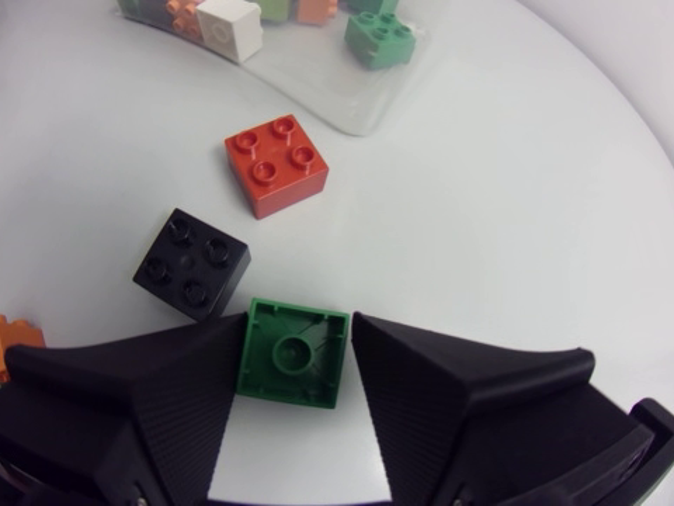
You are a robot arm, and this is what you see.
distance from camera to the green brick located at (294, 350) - 0.11 meters
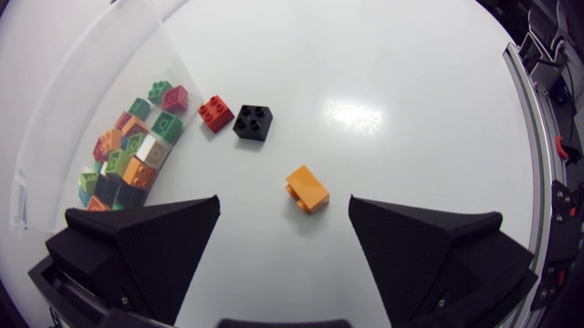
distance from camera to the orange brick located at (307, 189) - 0.15 meters
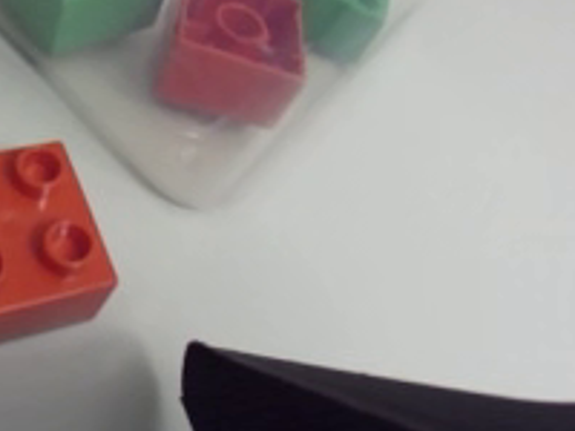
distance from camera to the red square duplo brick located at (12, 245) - 0.10 meters
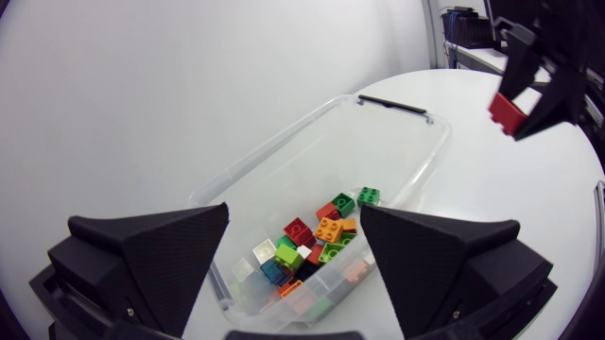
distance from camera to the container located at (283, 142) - 0.29 meters
